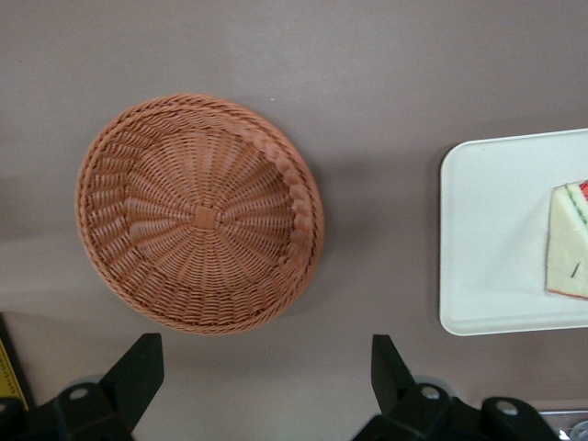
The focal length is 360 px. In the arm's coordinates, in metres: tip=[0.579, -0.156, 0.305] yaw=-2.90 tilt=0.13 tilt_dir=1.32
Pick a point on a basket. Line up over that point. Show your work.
Basket: at (200, 225)
Going straight down, the gripper lands at: (298, 206)
Offset right in the image ≈ -0.128 m
Offset up in the image ≈ -0.031 m
Image right, in the arm's axes = (cos(yaw), sin(yaw)) = (cos(-2.90), sin(-2.90)) = (-0.971, -0.239)
Image up, in the arm's axes = (-sin(yaw), cos(yaw)) = (0.239, -0.971)
Move = offset right × image right + offset up × image up = -0.128 × (-0.971, -0.239) + (-0.031) × (0.239, -0.971) = (0.117, 0.061) m
New position = tip + move = (0.579, -0.156) + (0.117, 0.061) = (0.696, -0.095) m
Distance to move = √(0.117² + 0.061²) = 0.132 m
Lined up before the move (within 0.02 m)? 0.132 ≥ 0.02, so no
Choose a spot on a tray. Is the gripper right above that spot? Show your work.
Tray: at (496, 239)
Going straight down, the gripper lands at: (298, 206)
Offset right in the image ≈ 0.252 m
Offset up in the image ≈ -0.052 m
Image right, in the arm's axes = (cos(yaw), sin(yaw)) = (cos(-2.90), sin(-2.90)) = (-0.971, -0.239)
Image up, in the arm's axes = (-sin(yaw), cos(yaw)) = (0.239, -0.971)
Move = offset right × image right + offset up × image up = 0.252 × (-0.971, -0.239) + (-0.052) × (0.239, -0.971) = (-0.257, -0.010) m
New position = tip + move = (0.579, -0.156) + (-0.257, -0.010) = (0.322, -0.166) m
Distance to move = √((-0.257)² + (-0.010)²) = 0.257 m
Lined up (within 0.02 m)? 0.257 ≥ 0.02, so no
